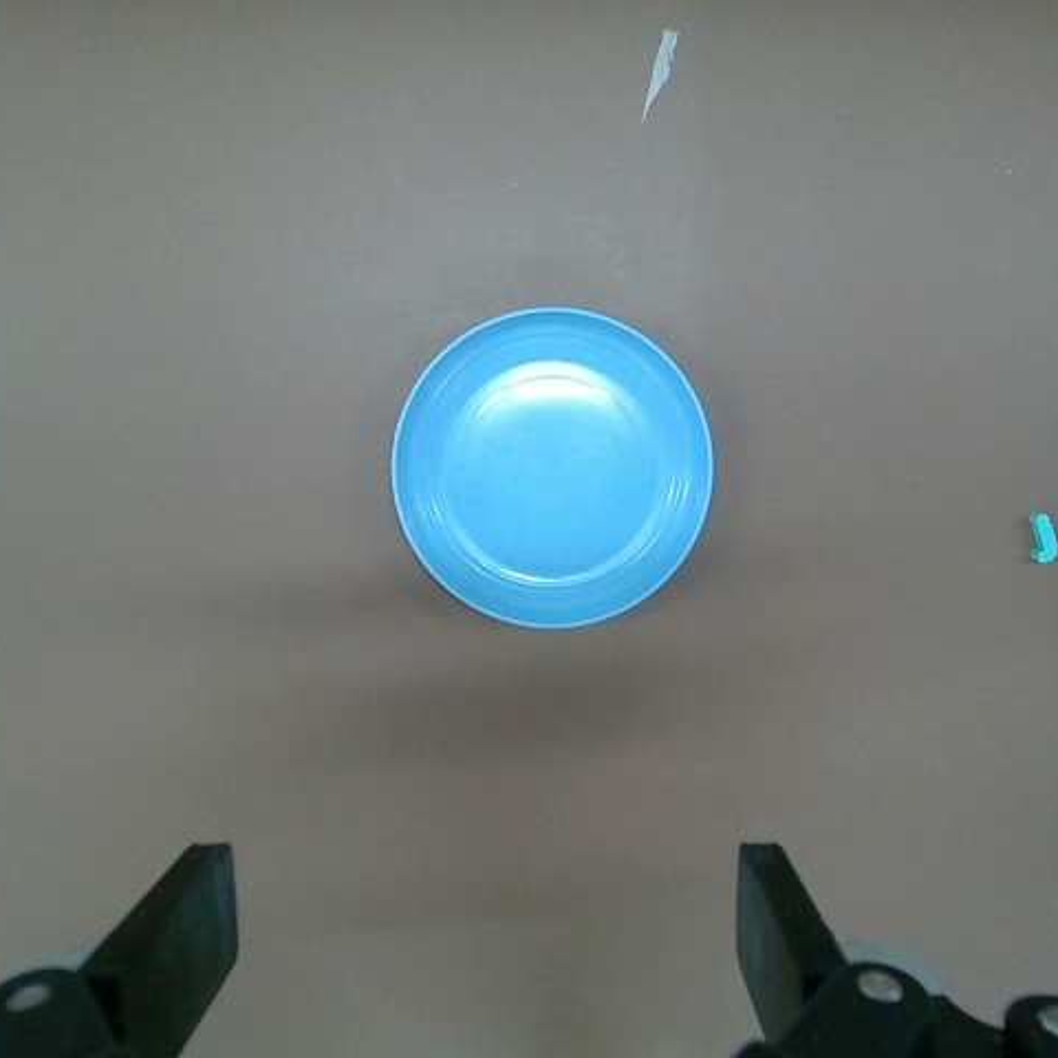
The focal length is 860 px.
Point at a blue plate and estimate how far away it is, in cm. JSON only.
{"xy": [549, 468], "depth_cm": 54.1}
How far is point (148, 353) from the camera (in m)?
0.530
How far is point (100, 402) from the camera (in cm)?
53.4
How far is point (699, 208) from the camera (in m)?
0.528
